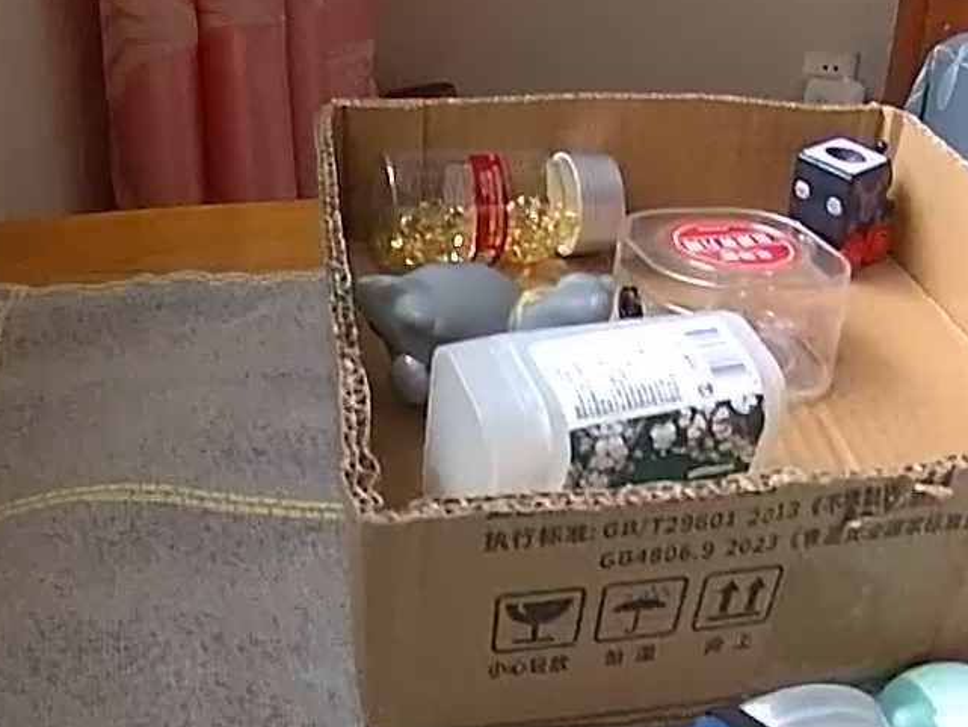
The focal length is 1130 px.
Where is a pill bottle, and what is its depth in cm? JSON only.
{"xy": [506, 209], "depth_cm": 40.4}
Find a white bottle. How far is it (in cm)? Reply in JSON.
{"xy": [598, 407], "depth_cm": 25.6}
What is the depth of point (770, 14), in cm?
135.1
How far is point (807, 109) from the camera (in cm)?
43.2
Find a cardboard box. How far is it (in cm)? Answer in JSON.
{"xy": [909, 522], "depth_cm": 23.8}
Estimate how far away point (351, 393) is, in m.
0.259
